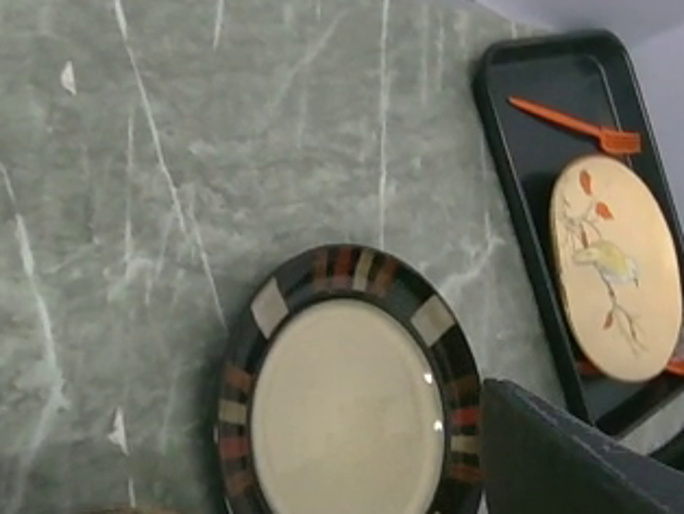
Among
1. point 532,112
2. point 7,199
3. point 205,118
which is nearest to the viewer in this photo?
point 7,199

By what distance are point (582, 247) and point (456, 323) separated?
228 mm

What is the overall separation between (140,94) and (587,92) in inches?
19.24

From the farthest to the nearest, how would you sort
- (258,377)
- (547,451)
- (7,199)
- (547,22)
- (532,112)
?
1. (547,22)
2. (532,112)
3. (258,377)
4. (7,199)
5. (547,451)

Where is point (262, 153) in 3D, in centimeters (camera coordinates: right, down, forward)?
(-5.2, -6.7, 55.3)

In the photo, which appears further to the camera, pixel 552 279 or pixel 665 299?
pixel 665 299

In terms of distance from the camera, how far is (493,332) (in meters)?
0.675

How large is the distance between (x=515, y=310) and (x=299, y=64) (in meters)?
0.266

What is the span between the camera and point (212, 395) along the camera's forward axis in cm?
49.0

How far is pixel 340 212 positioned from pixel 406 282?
0.068 meters

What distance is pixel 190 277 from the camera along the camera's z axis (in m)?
0.495

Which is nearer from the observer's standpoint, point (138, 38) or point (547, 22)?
point (138, 38)

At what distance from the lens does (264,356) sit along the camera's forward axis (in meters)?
0.484

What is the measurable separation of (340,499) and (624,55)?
554mm

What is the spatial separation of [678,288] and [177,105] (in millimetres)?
533

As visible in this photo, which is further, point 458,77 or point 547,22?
point 547,22

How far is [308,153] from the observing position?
1.902ft

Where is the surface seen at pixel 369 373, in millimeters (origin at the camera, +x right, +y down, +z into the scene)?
(17, 75, 547)

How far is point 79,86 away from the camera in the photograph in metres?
0.471

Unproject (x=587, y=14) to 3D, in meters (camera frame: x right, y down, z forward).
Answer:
(0.228, -0.227, 0.830)

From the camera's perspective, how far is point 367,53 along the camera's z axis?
63.9cm

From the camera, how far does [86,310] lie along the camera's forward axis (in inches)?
17.59

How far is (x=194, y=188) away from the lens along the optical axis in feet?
1.675
